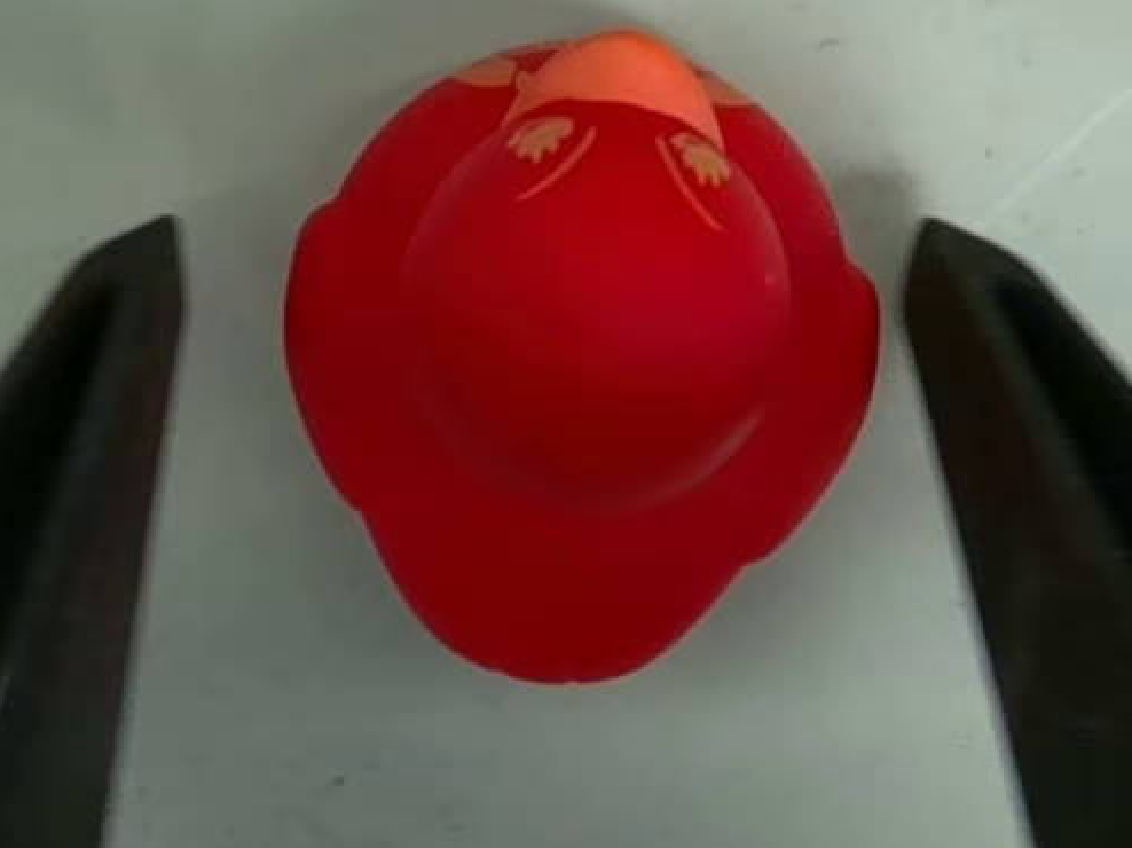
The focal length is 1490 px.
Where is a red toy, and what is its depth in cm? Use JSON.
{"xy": [576, 285], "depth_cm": 9.3}
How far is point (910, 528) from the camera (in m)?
0.137
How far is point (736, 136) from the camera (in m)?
0.110
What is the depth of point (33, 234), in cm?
13.9
